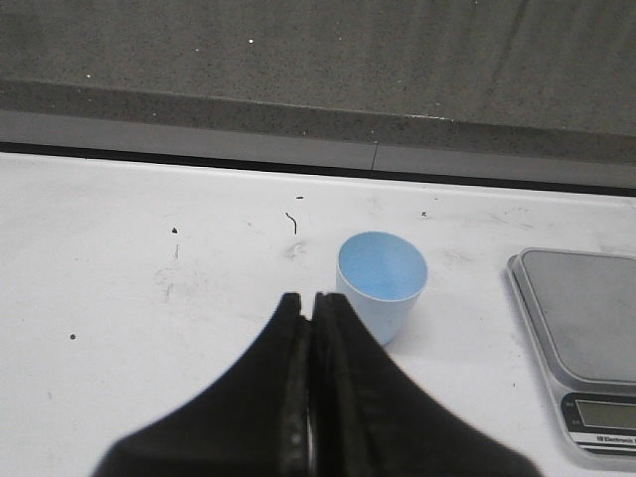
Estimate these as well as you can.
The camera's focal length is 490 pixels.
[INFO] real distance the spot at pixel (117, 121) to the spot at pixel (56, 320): 23.8 centimetres
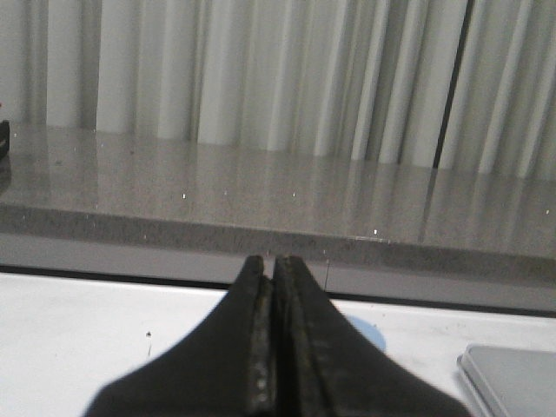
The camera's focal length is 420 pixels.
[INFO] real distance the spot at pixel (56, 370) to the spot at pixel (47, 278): 20.2 centimetres
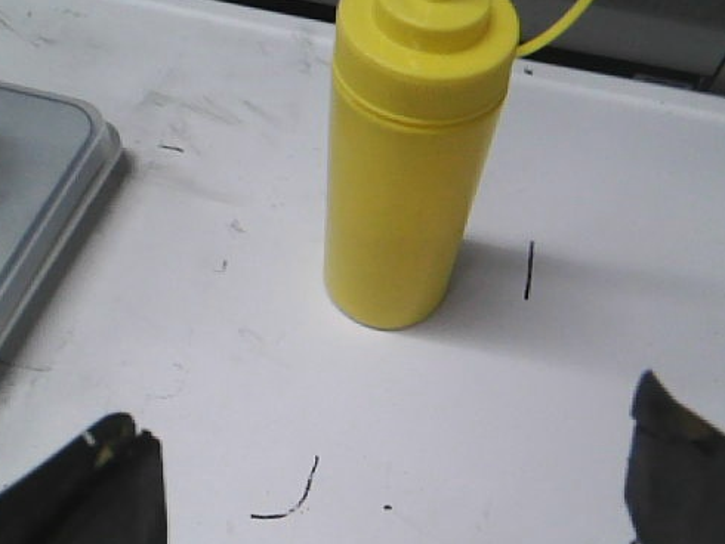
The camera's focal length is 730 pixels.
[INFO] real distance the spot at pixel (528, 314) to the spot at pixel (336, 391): 10.6 centimetres
